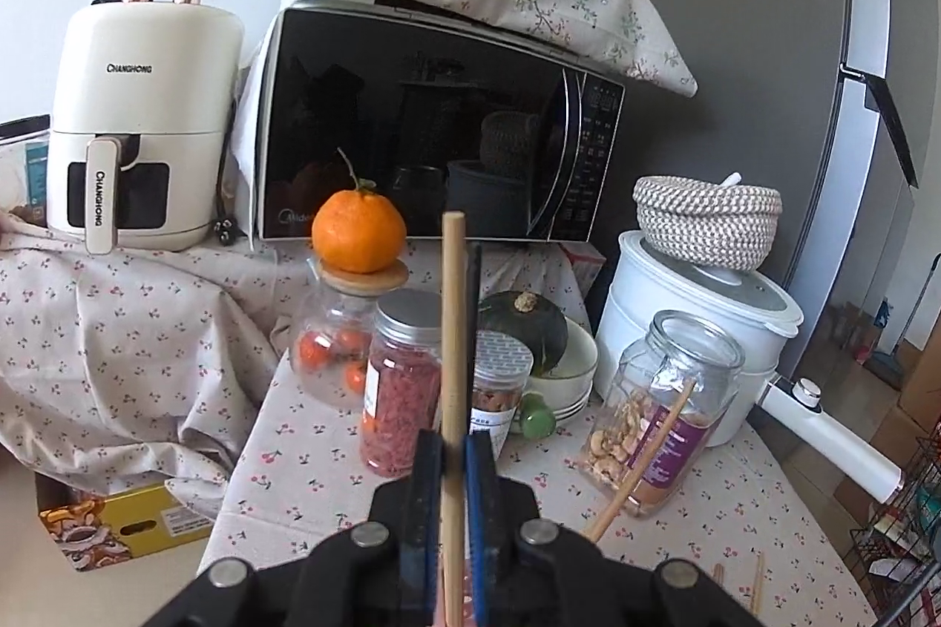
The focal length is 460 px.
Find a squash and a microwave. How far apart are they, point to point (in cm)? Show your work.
Squash: pixel (523, 314), depth ≈ 42.7 cm
Microwave: pixel (457, 113), depth ≈ 45.9 cm
Gap across the image ≈ 22.9 cm
Depth gap = 45.9 − 42.7 = 3.2 cm
Total distance = √(gap across the image² + depth gap²) = √(22.9² + 3.2²) = 23.1 cm
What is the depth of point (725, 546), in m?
0.331
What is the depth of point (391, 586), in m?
0.069
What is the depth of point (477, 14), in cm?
39.2
